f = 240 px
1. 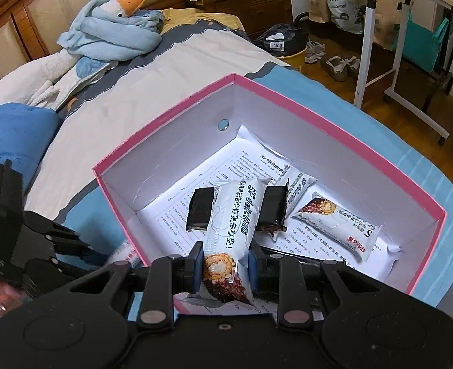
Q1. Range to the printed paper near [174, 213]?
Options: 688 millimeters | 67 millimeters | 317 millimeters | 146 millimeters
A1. 317 millimeters

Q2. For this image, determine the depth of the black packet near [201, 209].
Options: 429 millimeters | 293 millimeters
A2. 293 millimeters

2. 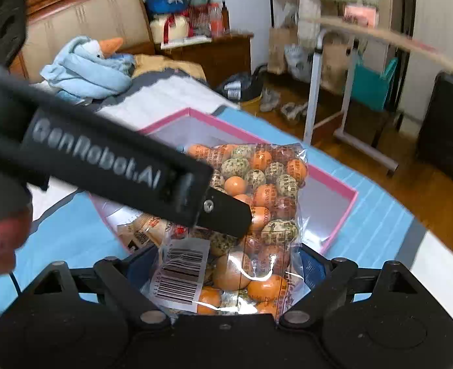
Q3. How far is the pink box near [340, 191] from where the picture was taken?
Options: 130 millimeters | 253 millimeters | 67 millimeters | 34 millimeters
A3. 253 millimeters

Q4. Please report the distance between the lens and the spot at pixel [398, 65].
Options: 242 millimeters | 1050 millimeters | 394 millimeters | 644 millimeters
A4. 1050 millimeters

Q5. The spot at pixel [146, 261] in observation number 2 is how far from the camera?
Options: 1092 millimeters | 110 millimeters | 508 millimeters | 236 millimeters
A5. 110 millimeters

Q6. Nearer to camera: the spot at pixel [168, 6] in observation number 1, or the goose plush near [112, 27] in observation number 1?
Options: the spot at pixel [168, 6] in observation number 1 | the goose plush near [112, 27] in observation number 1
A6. the goose plush near [112, 27] in observation number 1

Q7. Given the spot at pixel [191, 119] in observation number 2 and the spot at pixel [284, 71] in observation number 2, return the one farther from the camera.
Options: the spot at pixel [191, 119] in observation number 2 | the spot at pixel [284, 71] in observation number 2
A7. the spot at pixel [284, 71] in observation number 2

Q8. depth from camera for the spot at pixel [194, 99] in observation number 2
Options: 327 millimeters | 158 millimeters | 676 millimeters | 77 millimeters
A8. 676 millimeters

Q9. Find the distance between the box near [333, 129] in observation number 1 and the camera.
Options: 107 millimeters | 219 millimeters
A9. 219 millimeters

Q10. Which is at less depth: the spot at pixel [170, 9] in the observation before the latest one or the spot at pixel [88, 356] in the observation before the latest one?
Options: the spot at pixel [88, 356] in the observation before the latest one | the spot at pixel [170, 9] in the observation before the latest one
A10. the spot at pixel [88, 356] in the observation before the latest one

